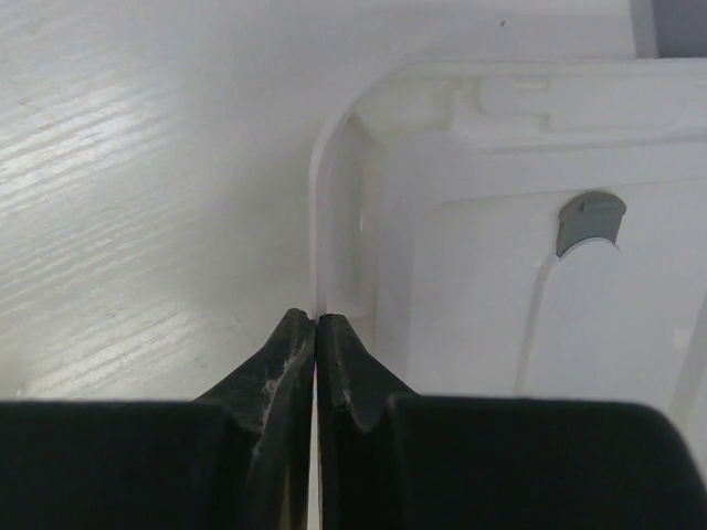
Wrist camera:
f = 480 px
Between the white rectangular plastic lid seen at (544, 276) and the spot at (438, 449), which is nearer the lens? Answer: spot at (438, 449)
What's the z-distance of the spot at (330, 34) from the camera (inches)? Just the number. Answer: 6.2
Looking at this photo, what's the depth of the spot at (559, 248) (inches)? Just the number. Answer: 7.7
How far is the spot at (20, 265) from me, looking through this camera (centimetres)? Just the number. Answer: 14.9
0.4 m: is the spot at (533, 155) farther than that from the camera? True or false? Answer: false
